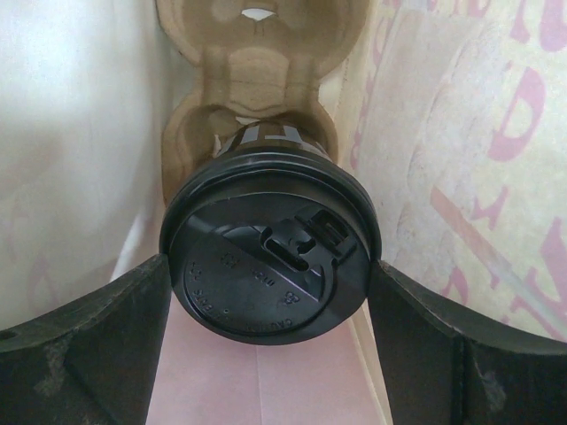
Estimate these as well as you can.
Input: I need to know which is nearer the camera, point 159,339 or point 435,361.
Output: It looks like point 435,361 is nearer.
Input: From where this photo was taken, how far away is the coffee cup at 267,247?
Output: Somewhere near 13.3 centimeters.
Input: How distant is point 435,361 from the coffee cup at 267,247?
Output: approx 6.6 centimeters
